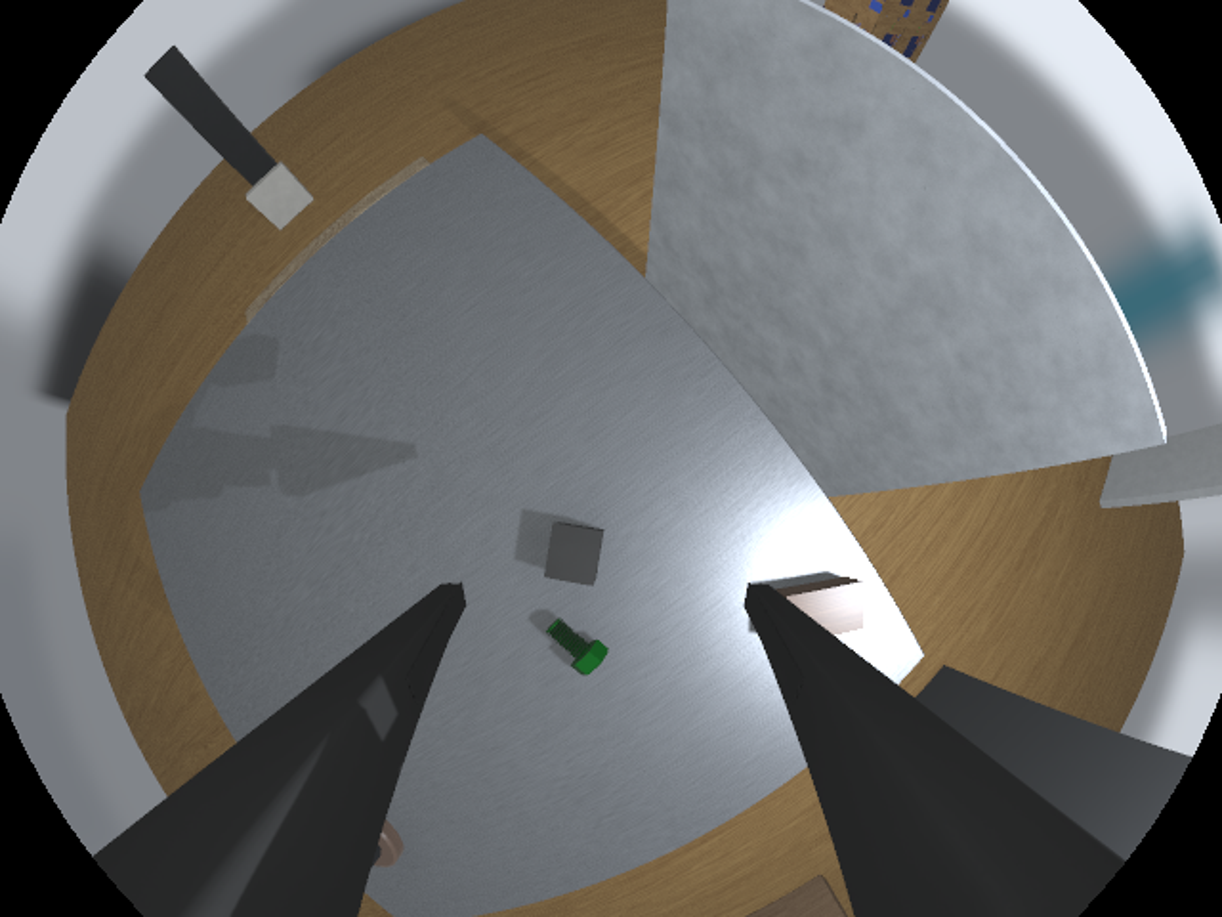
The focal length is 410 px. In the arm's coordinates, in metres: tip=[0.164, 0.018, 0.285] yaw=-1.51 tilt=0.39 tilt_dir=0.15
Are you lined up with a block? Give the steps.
Block: pixel (573, 553)
Spot straight below the gripper: (615, 544)
Offset right in the picture ≈ -0.027 m
Offset up in the picture ≈ -0.003 m
Picture right, in the arm's axes = (cos(yaw), sin(yaw)) = (cos(-1.51), sin(-1.51)) = (0.061, -0.998)
Picture up, in the arm's axes = (-sin(yaw), cos(yaw)) = (0.998, 0.061)
Move = offset right × picture right + offset up × picture up = -0.027 × (0.061, -0.998) + (-0.003) × (0.998, 0.061) = (-0.005, 0.027) m
New position = tip + move = (0.164, 0.018) + (-0.005, 0.027) = (0.159, 0.045) m
Length of the move = √((-0.005)² + 0.027²) = 0.027 m
Lined up (within 0.02 m)? 0.027 ≥ 0.02, so no
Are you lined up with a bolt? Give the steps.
Bolt: pixel (577, 646)
Spot straight below the gripper: (615, 544)
Offset right in the picture ≈ -0.026 m
Offset up in the picture ≈ -0.072 m
Picture right, in the arm's axes = (cos(yaw), sin(yaw)) = (cos(-1.51), sin(-1.51)) = (0.061, -0.998)
Picture up, in the arm's axes = (-sin(yaw), cos(yaw)) = (0.998, 0.061)
Move = offset right × picture right + offset up × picture up = -0.026 × (0.061, -0.998) + (-0.072) × (0.998, 0.061) = (-0.073, 0.022) m
New position = tip + move = (0.164, 0.018) + (-0.073, 0.022) = (0.091, 0.040) m
Length of the move = √((-0.073)² + 0.022²) = 0.076 m
Lined up (within 0.02 m)? 0.076 ≥ 0.02, so no
